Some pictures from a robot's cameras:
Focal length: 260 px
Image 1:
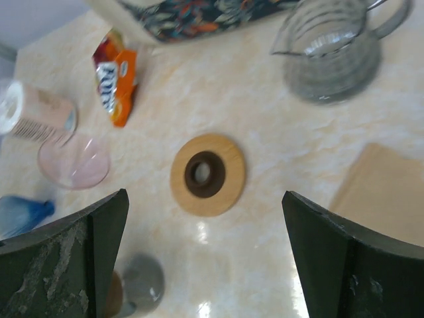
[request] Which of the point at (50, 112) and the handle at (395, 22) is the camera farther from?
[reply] The point at (50, 112)
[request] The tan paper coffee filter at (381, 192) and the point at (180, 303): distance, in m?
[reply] 0.295 meters
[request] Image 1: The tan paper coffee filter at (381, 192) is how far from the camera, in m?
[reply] 0.275 meters
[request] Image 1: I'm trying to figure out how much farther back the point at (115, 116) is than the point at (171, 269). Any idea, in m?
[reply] 0.087 meters
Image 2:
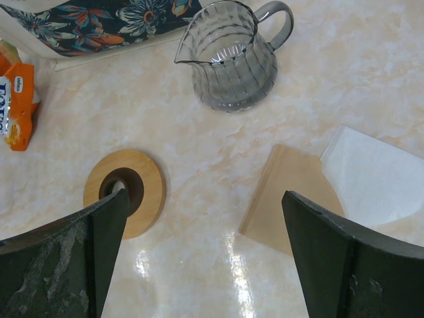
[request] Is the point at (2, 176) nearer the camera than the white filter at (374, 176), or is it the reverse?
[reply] The white filter at (374, 176)
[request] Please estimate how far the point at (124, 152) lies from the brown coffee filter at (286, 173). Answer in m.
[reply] 0.216 meters
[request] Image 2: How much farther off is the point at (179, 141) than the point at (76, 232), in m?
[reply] 0.261 meters
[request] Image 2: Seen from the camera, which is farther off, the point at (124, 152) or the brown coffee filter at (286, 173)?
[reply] The point at (124, 152)
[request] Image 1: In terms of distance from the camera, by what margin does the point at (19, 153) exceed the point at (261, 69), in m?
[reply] 0.275 meters
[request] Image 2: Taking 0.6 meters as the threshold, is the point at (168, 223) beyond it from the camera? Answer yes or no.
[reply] No
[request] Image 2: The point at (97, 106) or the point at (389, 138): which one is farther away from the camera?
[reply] The point at (97, 106)
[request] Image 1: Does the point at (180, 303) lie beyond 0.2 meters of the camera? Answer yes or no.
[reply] Yes
